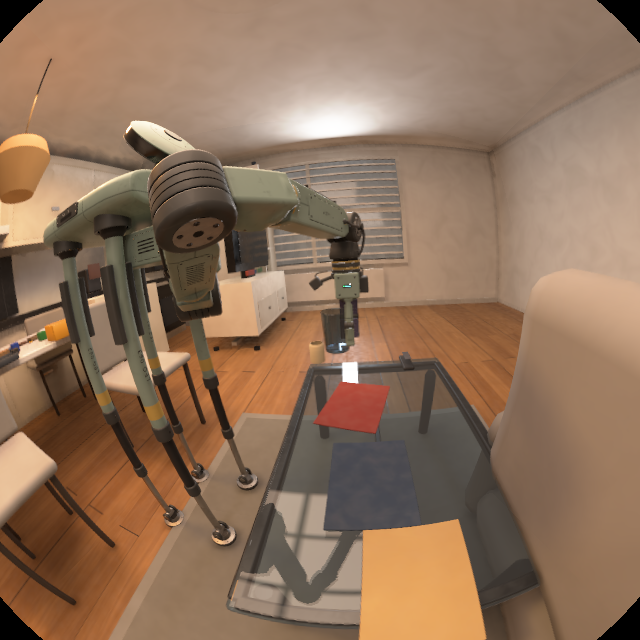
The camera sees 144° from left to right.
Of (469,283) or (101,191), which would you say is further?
(469,283)

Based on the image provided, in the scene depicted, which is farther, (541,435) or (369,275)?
(369,275)

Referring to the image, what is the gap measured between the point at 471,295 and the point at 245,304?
3.626 metres

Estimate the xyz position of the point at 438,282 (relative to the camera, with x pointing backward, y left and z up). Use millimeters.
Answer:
(-3856, -1948, 616)

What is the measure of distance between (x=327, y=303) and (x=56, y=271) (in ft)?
13.723

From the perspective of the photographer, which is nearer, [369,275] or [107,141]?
[107,141]

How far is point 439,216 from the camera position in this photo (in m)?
3.562

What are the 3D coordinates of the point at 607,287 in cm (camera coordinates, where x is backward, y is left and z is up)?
(-19.3, -41.0, 4.6)

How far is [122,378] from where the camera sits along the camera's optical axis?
976mm

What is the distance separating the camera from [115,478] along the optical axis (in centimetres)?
84.6

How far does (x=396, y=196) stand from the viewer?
3.506 m

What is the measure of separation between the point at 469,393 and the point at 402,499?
4.288 ft

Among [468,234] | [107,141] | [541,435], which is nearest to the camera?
[541,435]

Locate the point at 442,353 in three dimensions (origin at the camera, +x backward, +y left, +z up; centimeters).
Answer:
(-210.9, -110.6, -30.2)

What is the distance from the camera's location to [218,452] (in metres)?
1.134

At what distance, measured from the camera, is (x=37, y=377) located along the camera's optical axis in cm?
123.3

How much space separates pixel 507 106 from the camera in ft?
5.278

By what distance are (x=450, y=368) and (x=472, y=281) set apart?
2697 millimetres

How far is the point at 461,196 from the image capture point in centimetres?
341.0

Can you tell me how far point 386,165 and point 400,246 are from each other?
1327 millimetres

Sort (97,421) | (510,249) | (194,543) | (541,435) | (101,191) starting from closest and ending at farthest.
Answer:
(541,435), (101,191), (194,543), (97,421), (510,249)

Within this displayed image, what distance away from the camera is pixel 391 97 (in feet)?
6.455

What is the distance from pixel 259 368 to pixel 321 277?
2.127 m
